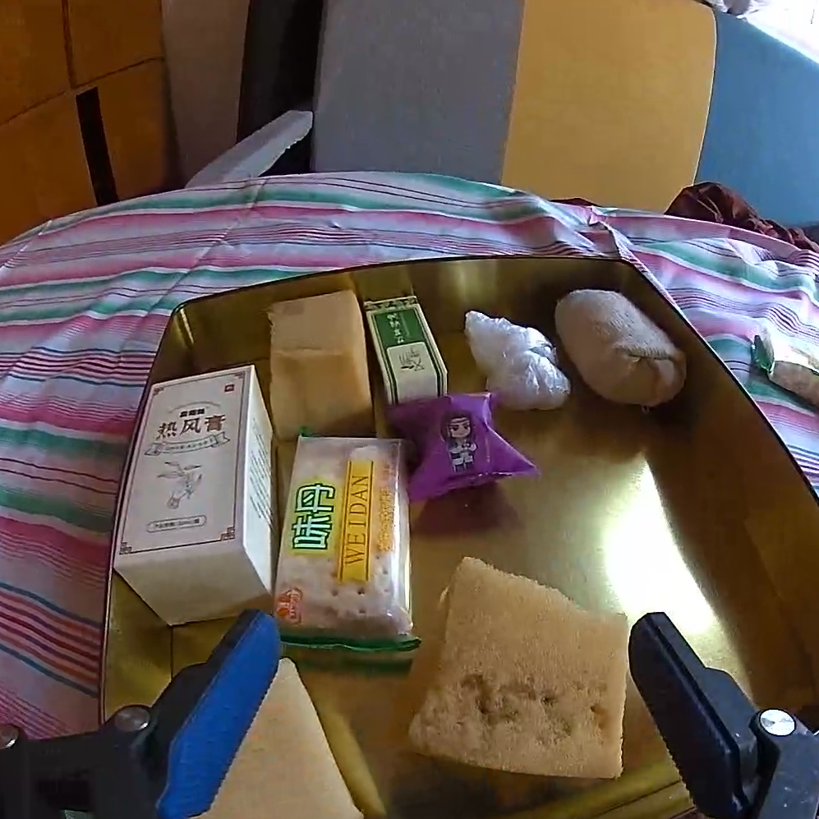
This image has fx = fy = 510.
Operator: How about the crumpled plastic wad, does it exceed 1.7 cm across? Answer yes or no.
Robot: Yes.
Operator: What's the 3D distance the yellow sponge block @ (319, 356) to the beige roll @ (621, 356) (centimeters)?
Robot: 15.0 cm.
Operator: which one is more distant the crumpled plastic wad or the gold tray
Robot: The crumpled plastic wad.
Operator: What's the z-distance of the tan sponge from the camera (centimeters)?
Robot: 14.0 cm.
